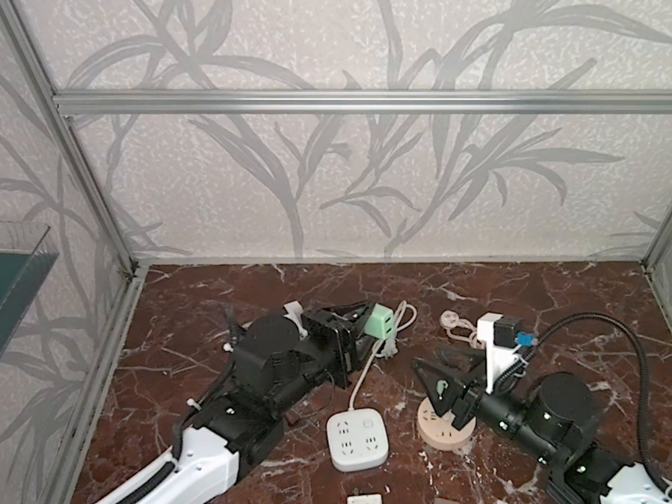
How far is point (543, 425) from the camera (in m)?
0.605
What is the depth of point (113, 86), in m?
0.960
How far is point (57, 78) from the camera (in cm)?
94.1
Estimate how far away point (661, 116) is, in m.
1.018
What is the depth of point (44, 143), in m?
0.971
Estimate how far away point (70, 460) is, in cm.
96.7
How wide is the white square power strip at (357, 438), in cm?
10.1
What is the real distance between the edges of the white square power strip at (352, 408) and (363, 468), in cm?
10.3
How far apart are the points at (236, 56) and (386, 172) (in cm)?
35.4
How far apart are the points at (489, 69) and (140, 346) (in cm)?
83.8
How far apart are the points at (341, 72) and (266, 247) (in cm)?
44.5
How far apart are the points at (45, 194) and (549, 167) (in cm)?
95.0
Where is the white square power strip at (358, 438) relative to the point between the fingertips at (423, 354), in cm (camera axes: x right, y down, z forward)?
-9.1, 15.9, 19.2
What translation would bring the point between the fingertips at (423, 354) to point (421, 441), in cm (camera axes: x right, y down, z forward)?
1.9, 17.0, 21.6
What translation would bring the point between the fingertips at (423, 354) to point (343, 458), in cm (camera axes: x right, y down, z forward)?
-11.5, 18.8, 17.2
